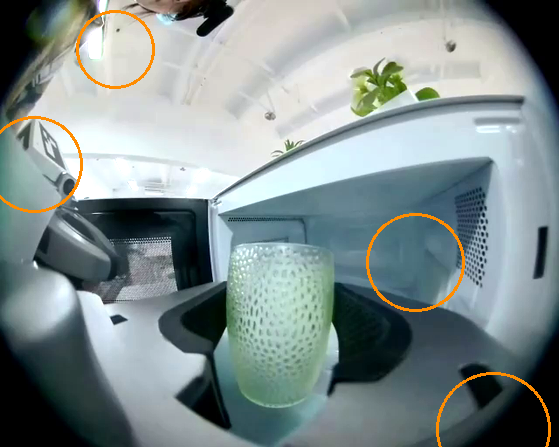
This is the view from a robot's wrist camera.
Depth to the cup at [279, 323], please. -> ~5.2 cm
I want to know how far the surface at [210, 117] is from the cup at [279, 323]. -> ~334.5 cm
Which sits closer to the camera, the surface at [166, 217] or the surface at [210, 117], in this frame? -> The surface at [166, 217]
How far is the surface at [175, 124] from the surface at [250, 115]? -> ~166.1 cm
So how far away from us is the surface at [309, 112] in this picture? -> ~262.6 cm
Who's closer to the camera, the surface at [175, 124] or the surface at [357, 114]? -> The surface at [357, 114]
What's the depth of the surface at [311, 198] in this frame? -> ~11.7 cm
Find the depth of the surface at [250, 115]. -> ~259.6 cm
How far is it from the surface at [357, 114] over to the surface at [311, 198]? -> ~14.8 cm
